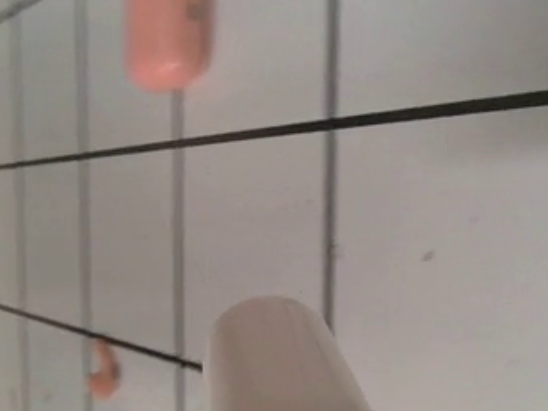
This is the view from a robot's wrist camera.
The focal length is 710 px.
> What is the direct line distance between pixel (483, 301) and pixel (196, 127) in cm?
The straight-line distance between pixel (483, 301) and pixel (196, 127) is 16 cm.
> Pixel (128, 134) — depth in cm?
The distance from the camera to pixel (128, 134) is 36 cm.
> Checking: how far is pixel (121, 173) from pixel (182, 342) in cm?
The 3D distance between pixel (121, 173) and pixel (182, 342) comes to 10 cm.
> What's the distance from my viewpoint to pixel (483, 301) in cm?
The z-distance from the camera to pixel (483, 301) is 20 cm.
